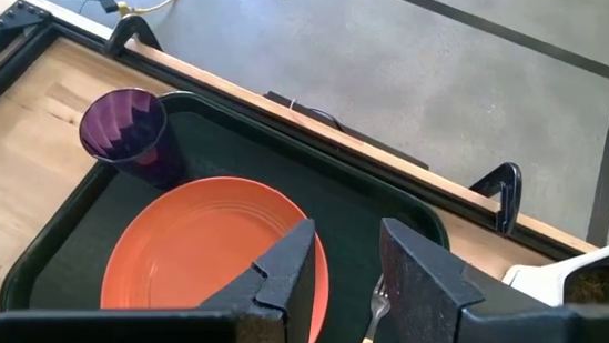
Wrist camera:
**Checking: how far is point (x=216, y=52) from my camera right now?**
around 1588mm

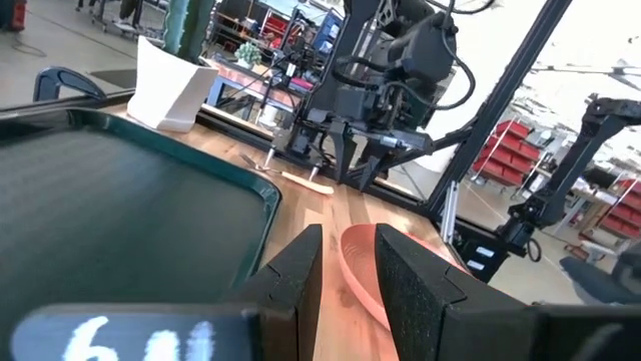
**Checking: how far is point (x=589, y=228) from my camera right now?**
around 4160mm

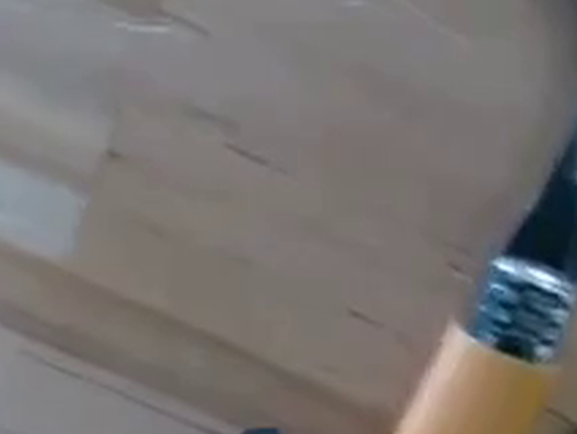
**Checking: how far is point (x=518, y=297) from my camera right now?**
around 97mm

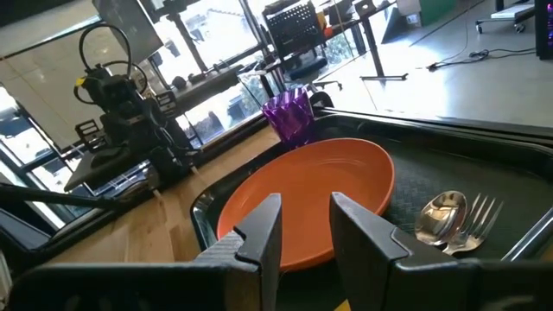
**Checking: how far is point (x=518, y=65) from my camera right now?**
around 2204mm

